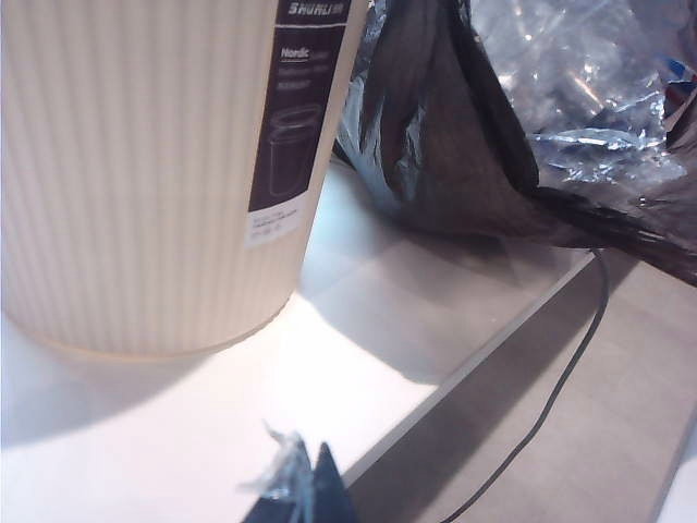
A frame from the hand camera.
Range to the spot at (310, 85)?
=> 8.6 in
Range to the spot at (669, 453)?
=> 53.4 in
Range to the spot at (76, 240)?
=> 8.5 in
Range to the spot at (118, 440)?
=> 9.2 in
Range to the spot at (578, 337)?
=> 67.2 in
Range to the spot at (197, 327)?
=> 10.6 in
